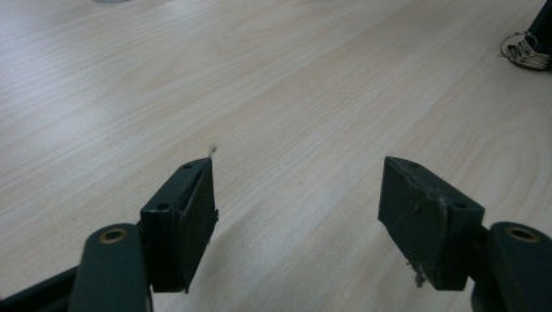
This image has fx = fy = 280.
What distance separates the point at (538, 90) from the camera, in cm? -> 18.8 cm
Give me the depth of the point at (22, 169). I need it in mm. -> 136 mm
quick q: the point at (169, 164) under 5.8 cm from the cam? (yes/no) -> no
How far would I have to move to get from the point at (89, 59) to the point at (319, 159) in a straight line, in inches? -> 7.0 in
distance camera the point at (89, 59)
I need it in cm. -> 19.8 cm
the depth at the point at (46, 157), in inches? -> 5.6 in
